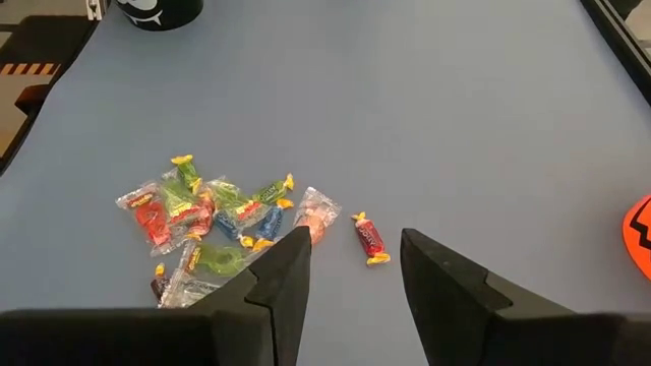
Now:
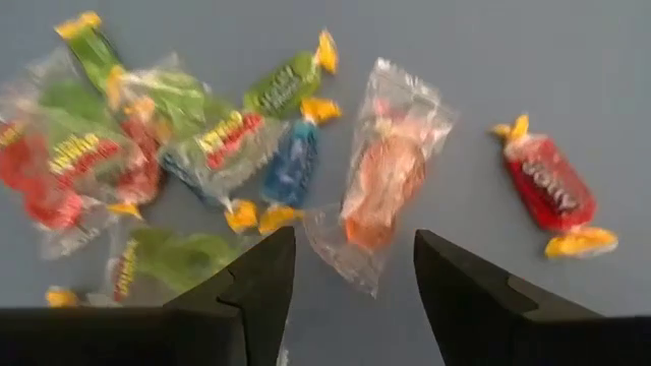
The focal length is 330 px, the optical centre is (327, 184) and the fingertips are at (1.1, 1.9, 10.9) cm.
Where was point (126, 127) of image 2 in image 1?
[199, 202]
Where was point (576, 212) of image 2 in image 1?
[376, 247]
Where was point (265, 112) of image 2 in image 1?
[262, 202]
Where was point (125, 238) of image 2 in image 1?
[193, 248]
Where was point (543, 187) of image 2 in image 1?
[365, 237]
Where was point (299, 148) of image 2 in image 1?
[275, 217]
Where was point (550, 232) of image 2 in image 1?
[369, 254]
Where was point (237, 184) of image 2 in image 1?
[248, 227]
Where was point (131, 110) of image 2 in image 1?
[204, 195]
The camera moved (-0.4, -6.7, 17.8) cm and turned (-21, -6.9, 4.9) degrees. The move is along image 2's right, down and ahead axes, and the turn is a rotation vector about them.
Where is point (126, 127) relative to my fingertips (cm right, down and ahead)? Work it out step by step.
Match in image 1: (199, 202)
Lens distortion: small
Corrected for the turn = (199, 202) rotated by (21, 6.9, -4.9) degrees = (236, 89)
Shift in x = 236 - 126 = 110 px
Pixels from centre = 236 - 327 = -91 px
Depth = (focal length * move right - pixels from centre * move ahead) / shift = (330 * (-0.4) - (-91) * 17.8) / 110 = (-132 - (-1619.8)) / 110 = 1487.8 / 110 = 13.5 cm
Right of the camera = (x - centre x) * depth / focal length = (126 - 327) * 13.5 / 330 = -8.2 cm
Down from the camera = (y - centre y) * depth / focal length = (127 - 184) * 13.5 / 330 = -2.3 cm
Offset = (right, down, depth) - fingertips = (-8.2, -2.3, 13.5) - (1.1, 1.9, 10.9) = (-9.3, -4.2, 2.6) cm
Is that point where the fingertips would close? no
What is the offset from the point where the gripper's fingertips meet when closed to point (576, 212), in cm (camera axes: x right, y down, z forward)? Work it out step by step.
Match in image 1: (376, 247)
Lens distortion: small
Corrected for the turn = (376, 247) rotated by (21, 6.9, -4.9) degrees = (418, 118)
Shift in x = 418 - 576 = -158 px
Pixels from centre = 418 - 327 = 91 px
Depth = (focal length * move right - pixels from centre * move ahead) / shift = (330 * (-0.4) - 91 * 17.8) / (-158) = (-132 - 1619.8) / (-158) = -1751.8 / (-158) = 11.1 cm
Right of the camera = (x - centre x) * depth / focal length = (576 - 327) * 11.1 / 330 = 8.4 cm
Down from the camera = (y - centre y) * depth / focal length = (212 - 184) * 11.1 / 330 = 0.9 cm
Offset = (right, down, depth) - fingertips = (8.4, 0.9, 11.1) - (1.1, 1.9, 10.9) = (7.3, -1.0, 0.2) cm
Is that point where the fingertips would close? no
